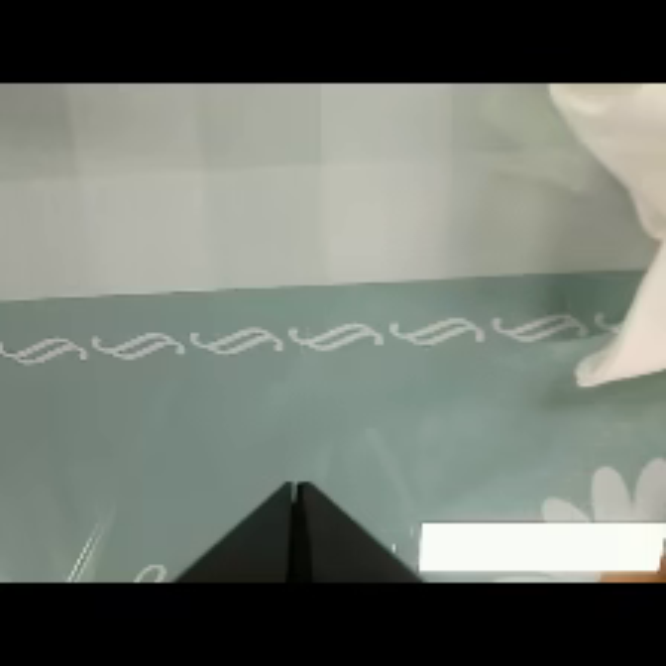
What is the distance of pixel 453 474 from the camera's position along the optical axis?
0.924ft

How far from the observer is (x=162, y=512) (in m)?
0.286

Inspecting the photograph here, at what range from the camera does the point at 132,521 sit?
28.8cm

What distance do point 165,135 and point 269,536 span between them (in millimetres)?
146

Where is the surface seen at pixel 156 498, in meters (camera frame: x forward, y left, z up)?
(0.283, 0.055, -0.053)

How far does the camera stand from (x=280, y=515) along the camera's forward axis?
168 mm

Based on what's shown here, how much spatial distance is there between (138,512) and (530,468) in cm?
16.4

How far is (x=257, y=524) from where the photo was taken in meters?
0.161

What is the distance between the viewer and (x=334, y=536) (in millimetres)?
154

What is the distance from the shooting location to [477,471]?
0.921 feet

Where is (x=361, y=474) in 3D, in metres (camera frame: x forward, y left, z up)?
(0.281, -0.030, -0.043)

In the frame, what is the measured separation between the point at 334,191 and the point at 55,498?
171 millimetres

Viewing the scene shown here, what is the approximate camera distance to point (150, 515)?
28.7 cm

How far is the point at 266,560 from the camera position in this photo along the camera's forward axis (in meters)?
0.141

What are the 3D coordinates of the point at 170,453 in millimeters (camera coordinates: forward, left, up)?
(275, 48, -34)

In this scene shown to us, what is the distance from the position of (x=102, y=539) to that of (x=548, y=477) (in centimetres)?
18.9
